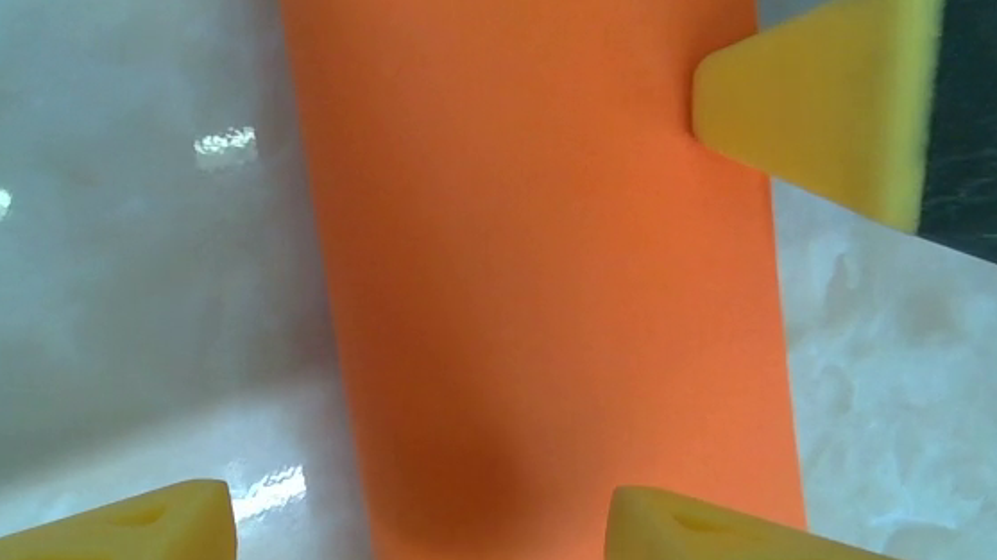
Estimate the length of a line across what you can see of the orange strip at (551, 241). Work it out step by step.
Real span ≈ 7.8 cm
Opposite edges: (327, 263), (769, 221)
Span in pixels = √((769 - 327)² + (263 - 221)²) = 444 px
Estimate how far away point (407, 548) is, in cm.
12.0
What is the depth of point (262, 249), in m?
0.12
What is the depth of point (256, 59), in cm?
11.9
